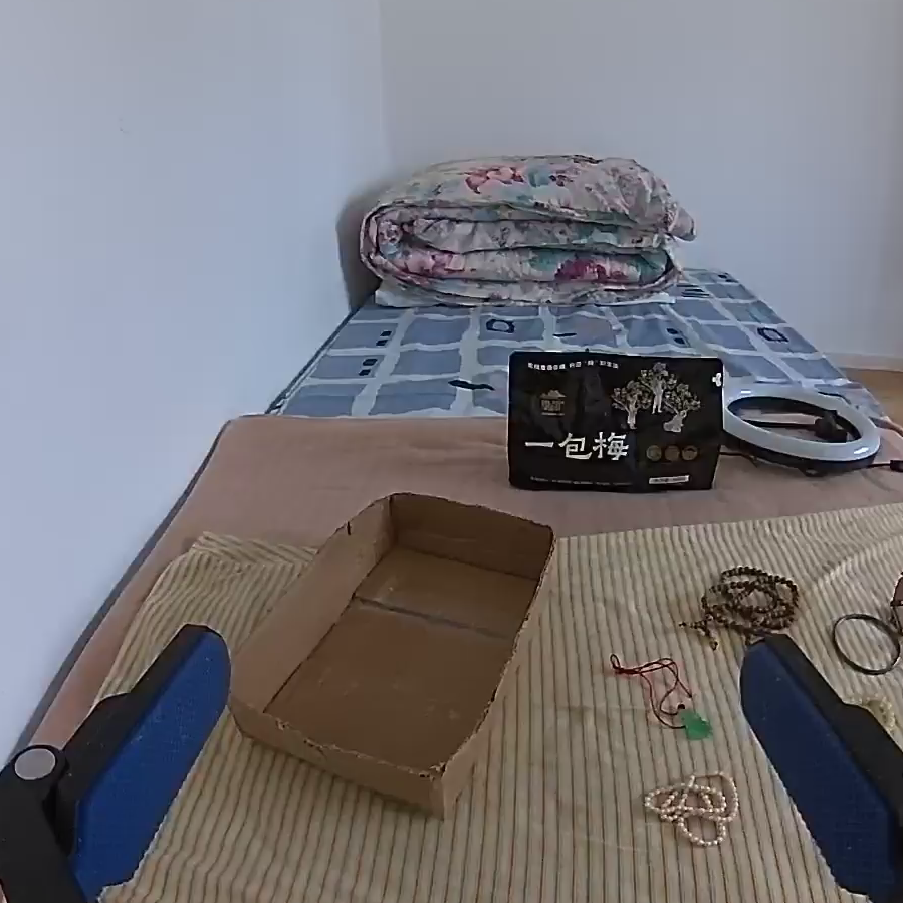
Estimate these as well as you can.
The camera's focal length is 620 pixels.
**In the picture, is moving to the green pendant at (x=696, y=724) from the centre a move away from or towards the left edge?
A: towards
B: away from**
B: away from

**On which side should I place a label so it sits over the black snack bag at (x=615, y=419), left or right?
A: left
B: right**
B: right

